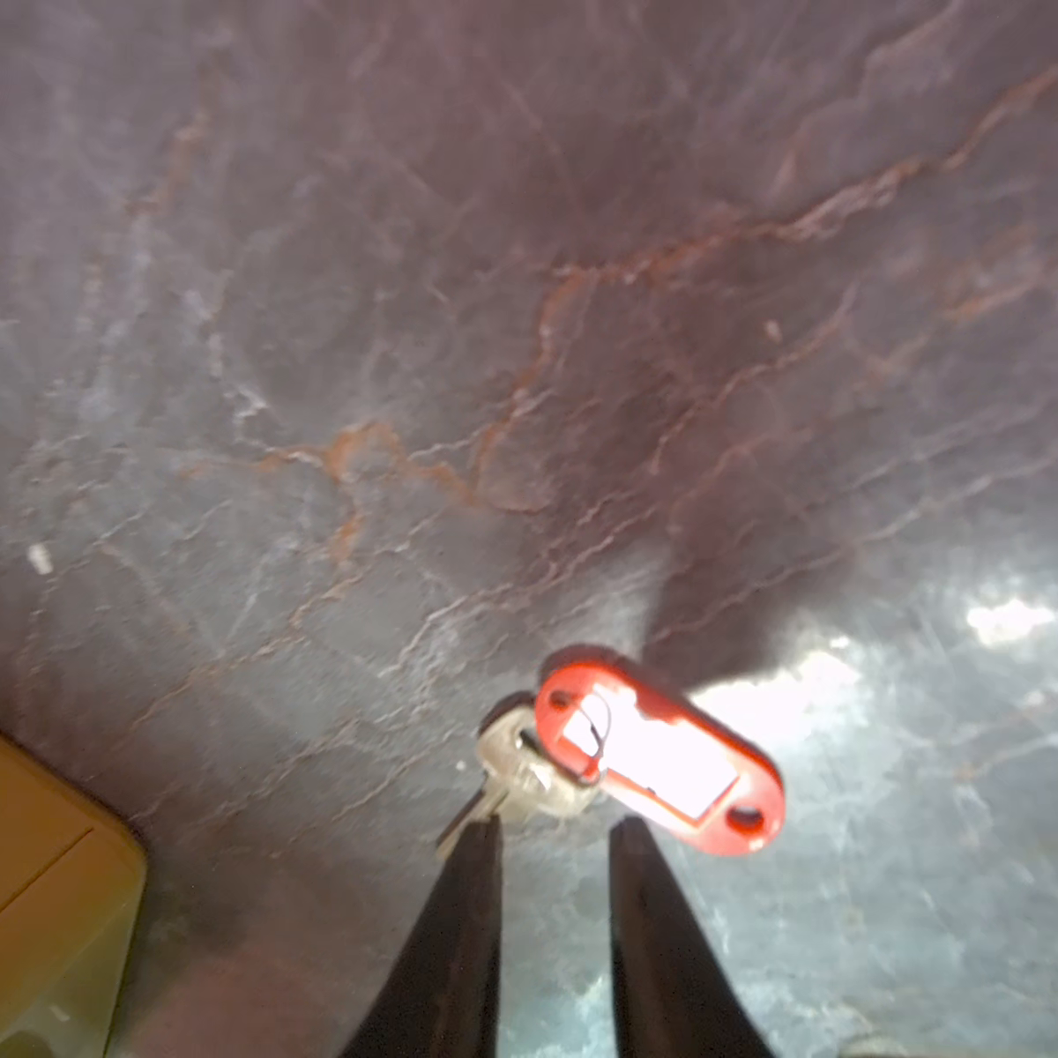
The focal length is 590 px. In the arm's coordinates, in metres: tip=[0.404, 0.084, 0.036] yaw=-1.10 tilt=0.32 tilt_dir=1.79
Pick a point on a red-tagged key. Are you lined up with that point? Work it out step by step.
Red-tagged key: at (624, 733)
Where the gripper would land: (584, 759)
Gap right in the picture ≈ 0.007 m
Gap up in the picture ≈ 0.008 m
Picture right, in the arm's axes = (cos(yaw), sin(yaw)) = (cos(-1.10), sin(-1.10)) = (0.454, -0.891)
Picture up, in the arm's axes = (-sin(yaw), cos(yaw)) = (0.891, 0.454)
Move = gap right × picture right + gap up × picture up = 0.007 × (0.454, -0.891) + 0.008 × (0.891, 0.454) = (0.010, -0.003) m
Target = tip + move = (0.404, 0.084) + (0.010, -0.003) = (0.414, 0.081) m
Length of the move = √(0.010² + (-0.003)²) = 0.010 m
Lined up (within 0.02 m)? 0.010 < 0.02, so yes
